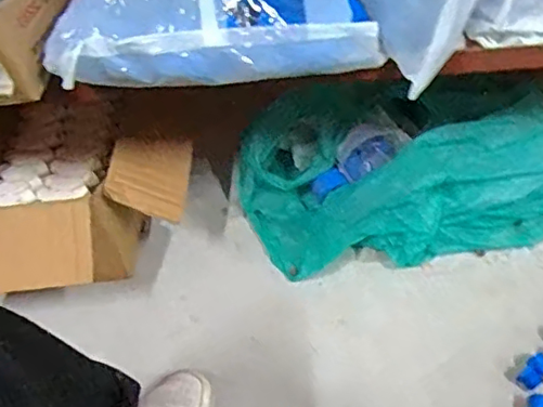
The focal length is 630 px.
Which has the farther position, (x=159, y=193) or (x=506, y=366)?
(x=159, y=193)

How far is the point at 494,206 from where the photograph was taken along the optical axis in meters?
0.845

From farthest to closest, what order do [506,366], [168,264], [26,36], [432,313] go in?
[168,264] → [432,313] → [506,366] → [26,36]

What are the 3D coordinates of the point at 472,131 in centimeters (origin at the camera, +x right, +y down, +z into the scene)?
(27.5, -9.9, 83.8)

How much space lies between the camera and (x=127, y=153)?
2.758 ft

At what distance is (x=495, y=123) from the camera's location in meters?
0.865

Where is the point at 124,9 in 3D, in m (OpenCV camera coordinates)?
(-0.140, -0.187, 0.599)

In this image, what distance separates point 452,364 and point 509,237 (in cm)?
21.6

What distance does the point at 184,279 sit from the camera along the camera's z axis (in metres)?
0.886

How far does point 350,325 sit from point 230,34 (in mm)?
413

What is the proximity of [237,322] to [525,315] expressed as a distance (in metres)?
0.366

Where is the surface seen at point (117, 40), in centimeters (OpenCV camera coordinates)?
(-14.1, -15.1, 57.9)

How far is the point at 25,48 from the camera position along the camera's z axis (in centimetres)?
58.6

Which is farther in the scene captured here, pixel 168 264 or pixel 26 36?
pixel 168 264

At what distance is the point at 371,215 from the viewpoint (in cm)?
82.1

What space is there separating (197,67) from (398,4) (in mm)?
212

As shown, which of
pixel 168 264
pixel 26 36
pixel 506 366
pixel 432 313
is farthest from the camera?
pixel 168 264

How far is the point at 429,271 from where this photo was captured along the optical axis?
2.827ft

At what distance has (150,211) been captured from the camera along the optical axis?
82.1 cm

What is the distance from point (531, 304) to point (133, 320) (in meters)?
0.510

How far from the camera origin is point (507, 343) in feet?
2.515

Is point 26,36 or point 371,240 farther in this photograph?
point 371,240

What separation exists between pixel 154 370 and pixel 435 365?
33.6cm
